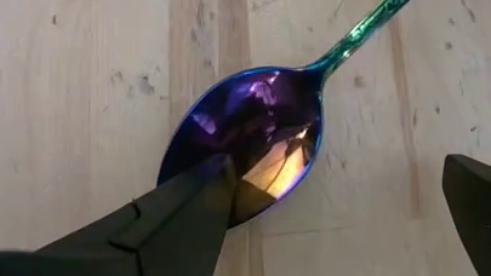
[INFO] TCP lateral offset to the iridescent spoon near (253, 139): 2 centimetres left.
